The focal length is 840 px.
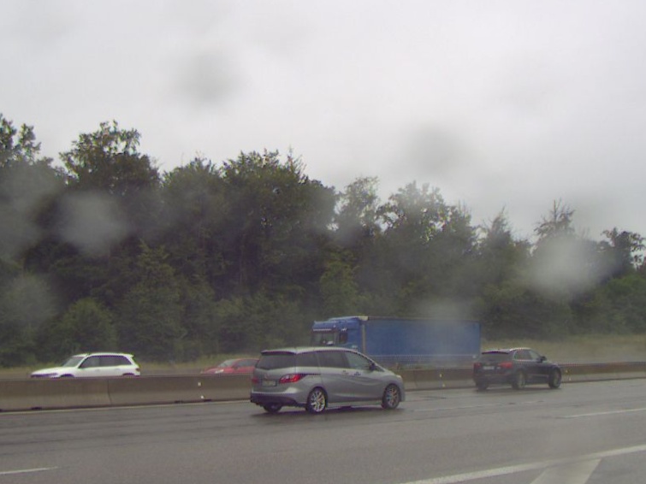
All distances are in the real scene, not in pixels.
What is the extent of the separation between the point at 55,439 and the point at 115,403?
36.4ft

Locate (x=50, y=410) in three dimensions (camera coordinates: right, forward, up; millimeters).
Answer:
(-7595, 22416, -4469)

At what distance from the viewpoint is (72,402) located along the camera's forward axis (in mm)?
22770

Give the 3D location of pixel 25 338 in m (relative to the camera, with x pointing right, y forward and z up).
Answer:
(-25.64, 69.55, -7.89)

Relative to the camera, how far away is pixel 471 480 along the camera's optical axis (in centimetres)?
851

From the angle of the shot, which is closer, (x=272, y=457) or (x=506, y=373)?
(x=272, y=457)

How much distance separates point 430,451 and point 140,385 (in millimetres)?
15558

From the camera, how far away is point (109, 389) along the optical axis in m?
23.9

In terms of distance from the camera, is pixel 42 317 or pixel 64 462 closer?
pixel 64 462

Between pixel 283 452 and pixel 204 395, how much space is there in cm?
1540

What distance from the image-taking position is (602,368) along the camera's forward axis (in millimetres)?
46031

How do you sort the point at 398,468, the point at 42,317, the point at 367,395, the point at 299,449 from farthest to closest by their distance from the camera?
1. the point at 42,317
2. the point at 367,395
3. the point at 299,449
4. the point at 398,468

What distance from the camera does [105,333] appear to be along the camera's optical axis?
7438 centimetres

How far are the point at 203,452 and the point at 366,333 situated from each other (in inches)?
1787

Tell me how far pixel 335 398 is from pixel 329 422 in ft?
17.6

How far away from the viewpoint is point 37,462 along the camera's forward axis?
390 inches

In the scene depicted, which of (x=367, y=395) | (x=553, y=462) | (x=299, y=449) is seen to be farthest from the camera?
(x=367, y=395)

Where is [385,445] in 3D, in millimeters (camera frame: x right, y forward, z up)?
(840, 11614, -2707)

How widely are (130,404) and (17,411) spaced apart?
3762 mm

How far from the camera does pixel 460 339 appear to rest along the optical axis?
6438 centimetres

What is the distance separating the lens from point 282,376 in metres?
19.6

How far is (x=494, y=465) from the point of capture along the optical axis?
32.2 ft

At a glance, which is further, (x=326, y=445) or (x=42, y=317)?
(x=42, y=317)
